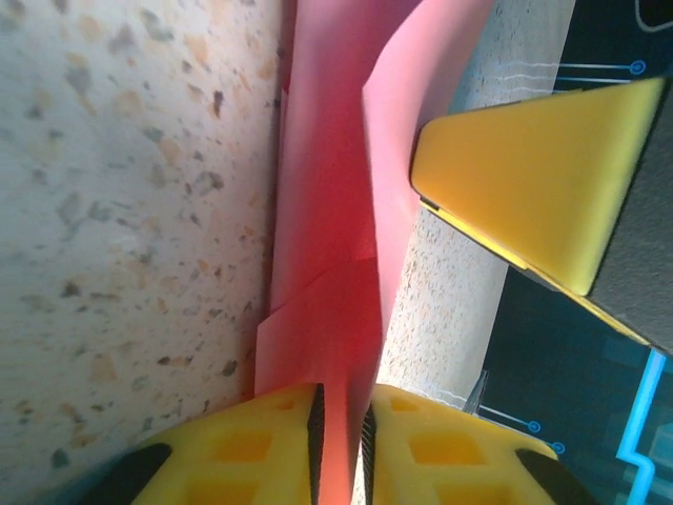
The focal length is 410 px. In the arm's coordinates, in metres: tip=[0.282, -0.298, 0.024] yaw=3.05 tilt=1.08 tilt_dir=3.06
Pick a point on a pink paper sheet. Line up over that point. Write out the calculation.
Pink paper sheet: pixel (342, 291)
Spot straight below the gripper: (287, 378)
Gap right in the picture ~ 0.004 m
Gap up in the picture ~ 0.026 m
Picture right, in the arm's axes = (cos(yaw), sin(yaw)) = (cos(3.05), sin(3.05)) = (-0.996, 0.091)
Picture up, in the arm's axes = (-sin(yaw), cos(yaw)) = (-0.091, -0.996)
Move = gap right * picture right + gap up * picture up = 0.004 * (-0.996, 0.091) + 0.026 * (-0.091, -0.996) = (-0.006, -0.026) m
New position = tip + move = (0.282, -0.298) + (-0.006, -0.026) = (0.276, -0.324) m
Distance to move = sqrt((-0.006)**2 + (-0.026)**2) = 0.027 m
Already lined up (within 0.02 m)? 0.027 >= 0.02, so no
